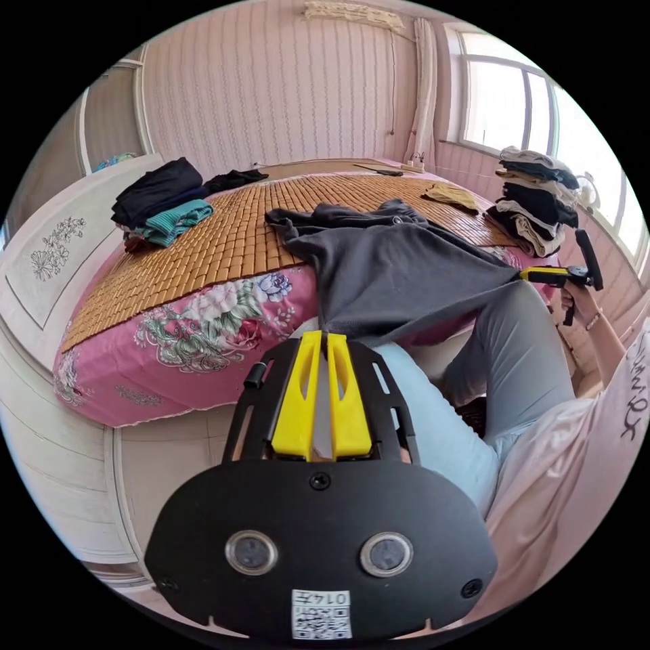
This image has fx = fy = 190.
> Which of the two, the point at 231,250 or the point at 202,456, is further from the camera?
point at 202,456
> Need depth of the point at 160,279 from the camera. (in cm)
31.7
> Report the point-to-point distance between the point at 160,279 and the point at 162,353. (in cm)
19.1
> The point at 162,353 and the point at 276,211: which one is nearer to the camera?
point at 162,353
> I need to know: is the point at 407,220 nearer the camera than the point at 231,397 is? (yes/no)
yes
